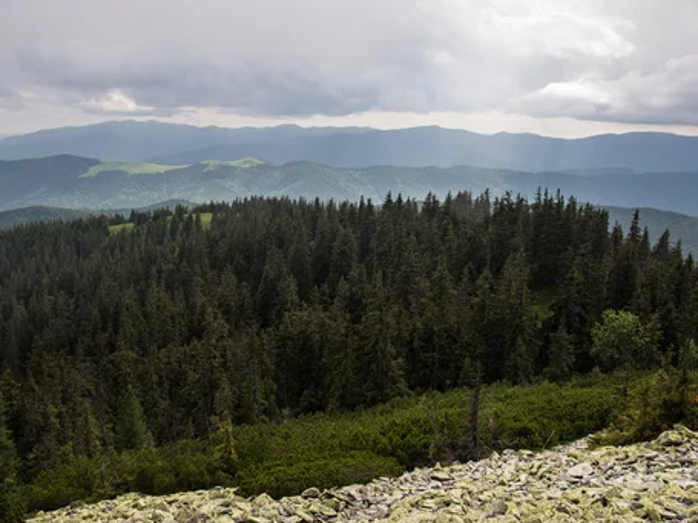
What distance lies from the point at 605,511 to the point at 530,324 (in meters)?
50.3

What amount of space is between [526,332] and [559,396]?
23.2 m

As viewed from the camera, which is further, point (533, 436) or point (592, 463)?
point (533, 436)

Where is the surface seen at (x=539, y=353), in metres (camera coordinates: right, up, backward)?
(24.27, -11.84, -67.28)

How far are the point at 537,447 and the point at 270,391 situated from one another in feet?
133

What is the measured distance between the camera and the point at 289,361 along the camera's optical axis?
231ft

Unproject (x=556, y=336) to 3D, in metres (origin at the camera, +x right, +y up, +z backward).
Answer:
(22.55, -8.27, -57.44)

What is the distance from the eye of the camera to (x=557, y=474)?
1915 cm

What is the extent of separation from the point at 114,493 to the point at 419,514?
17776mm

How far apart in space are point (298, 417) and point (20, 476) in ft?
85.5

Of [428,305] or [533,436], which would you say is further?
[428,305]

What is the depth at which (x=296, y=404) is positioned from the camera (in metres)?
68.4

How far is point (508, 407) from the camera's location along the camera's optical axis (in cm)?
3711

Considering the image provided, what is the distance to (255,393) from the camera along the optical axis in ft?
180

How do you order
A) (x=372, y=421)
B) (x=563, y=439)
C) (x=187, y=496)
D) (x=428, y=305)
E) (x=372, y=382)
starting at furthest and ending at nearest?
(x=428, y=305) > (x=372, y=382) > (x=372, y=421) > (x=563, y=439) > (x=187, y=496)

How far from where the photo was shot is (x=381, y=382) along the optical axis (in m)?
56.2

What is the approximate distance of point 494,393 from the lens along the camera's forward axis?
4711cm

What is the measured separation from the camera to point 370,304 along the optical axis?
216 ft

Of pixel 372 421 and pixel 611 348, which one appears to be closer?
pixel 372 421

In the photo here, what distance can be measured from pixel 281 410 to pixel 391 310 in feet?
59.9

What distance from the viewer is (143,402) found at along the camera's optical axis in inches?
2735

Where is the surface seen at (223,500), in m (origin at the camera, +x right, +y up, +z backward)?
(-5.06, -9.67, -21.23)

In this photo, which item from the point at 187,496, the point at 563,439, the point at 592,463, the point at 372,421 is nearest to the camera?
the point at 592,463
